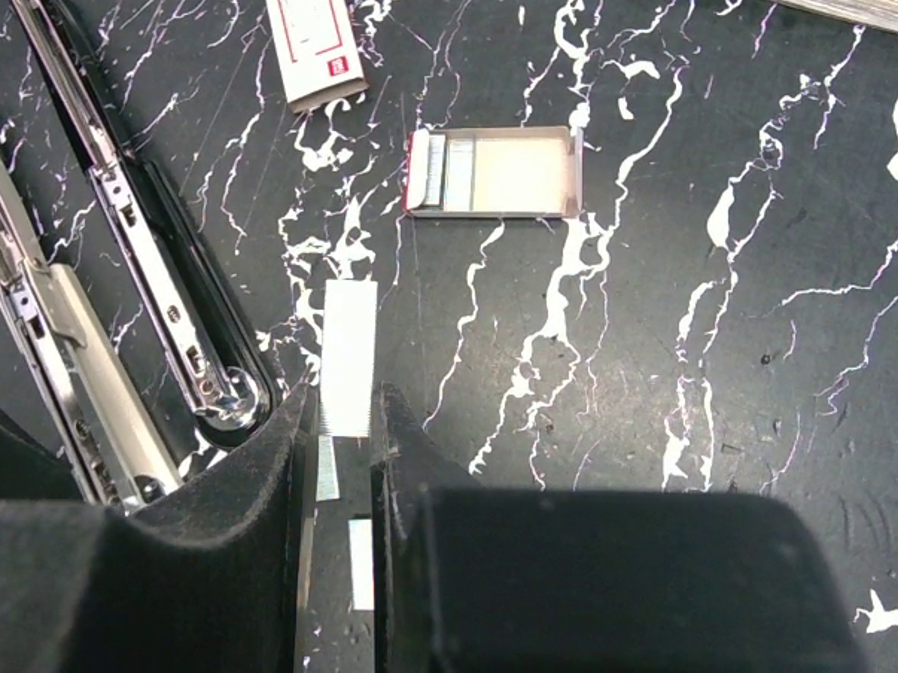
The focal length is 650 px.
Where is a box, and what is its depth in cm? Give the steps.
Location: (310, 24)
Opposite edges: (276, 48), (350, 29)
Size in the image = sqrt((350 - 276)^2 + (48 - 29)^2) = 76 px
Physical size ≈ 3.8 cm
Distance = focal length * physical size / size in the image = 650 * 3.8 / 76 = 32.5 cm
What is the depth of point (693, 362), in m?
0.259
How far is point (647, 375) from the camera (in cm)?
26.2
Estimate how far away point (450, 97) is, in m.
0.305
